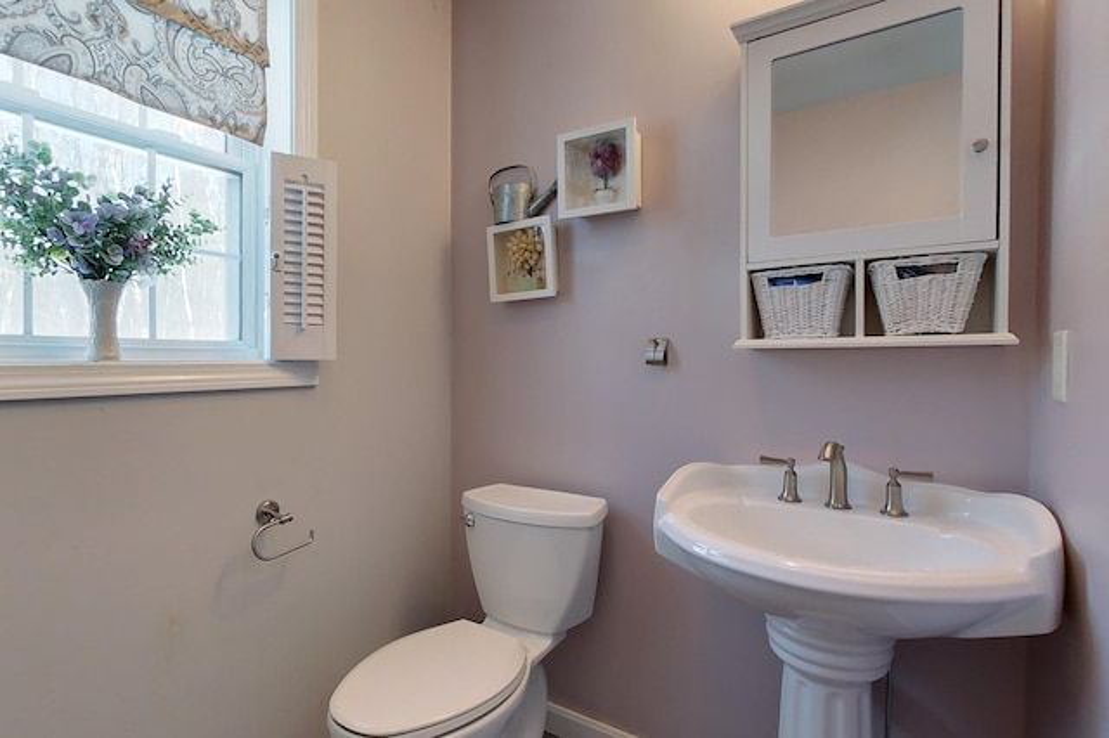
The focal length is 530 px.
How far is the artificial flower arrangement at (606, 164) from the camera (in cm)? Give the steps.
Endpoints: (603, 138), (607, 189)
Physical span ~ 14.2 cm
Apparent span = sqrt((607 - 603)**2 + (189 - 138)**2) = 51 px
Distance from the camera = focal length * physical span / apparent span = 530 * 14.2 / 51 = 147.6 cm
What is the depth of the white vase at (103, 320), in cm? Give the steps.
Endpoints: (102, 279), (102, 361)
Physical span ~ 16.2 cm
Apparent span = 361 - 279 = 82 px
Distance from the camera = focal length * physical span / apparent span = 530 * 16.2 / 82 = 104.7 cm
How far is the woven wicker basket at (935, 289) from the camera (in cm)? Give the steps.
Endpoints: (867, 271), (982, 271)
Physical span ~ 23.1 cm
Apparent span = 982 - 867 = 115 px
Distance from the camera = focal length * physical span / apparent span = 530 * 23.1 / 115 = 106.5 cm
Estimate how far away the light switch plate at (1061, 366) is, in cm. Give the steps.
Endpoints: (1060, 329), (1059, 401)
Physical span ~ 12.2 cm
Apparent span = sqrt((1060 - 1059)**2 + (401 - 329)**2) = 72 px
Distance from the camera = focal length * physical span / apparent span = 530 * 12.2 / 72 = 89.8 cm
